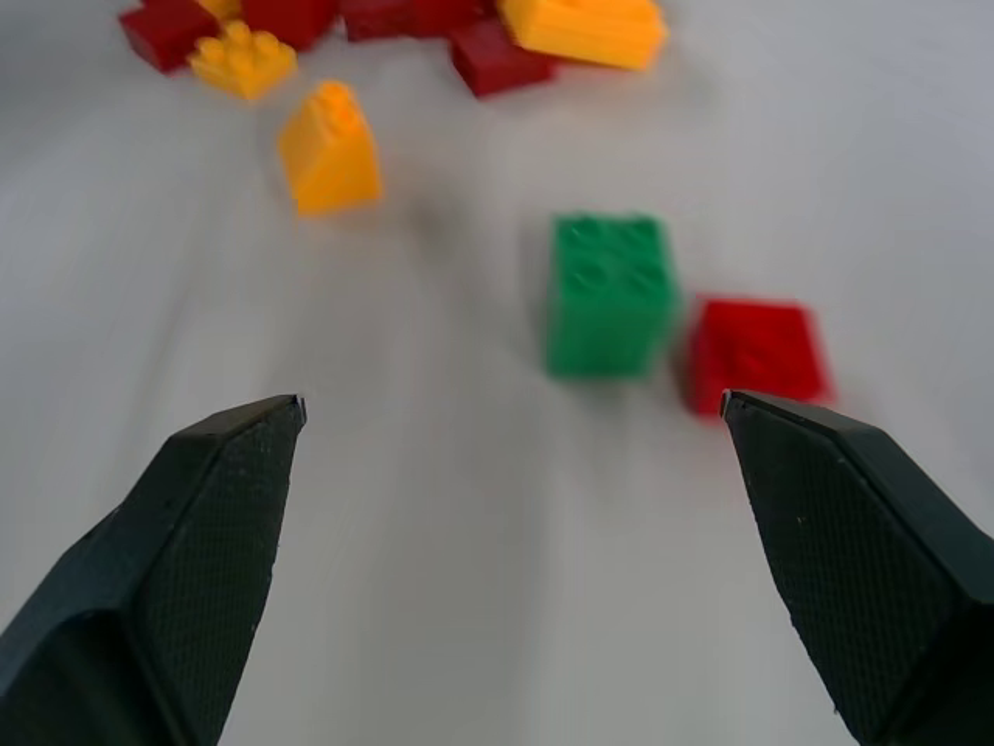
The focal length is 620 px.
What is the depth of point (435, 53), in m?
0.278
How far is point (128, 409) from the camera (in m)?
0.183
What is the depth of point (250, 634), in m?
0.077
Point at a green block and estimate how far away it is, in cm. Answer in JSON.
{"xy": [609, 291], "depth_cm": 16.5}
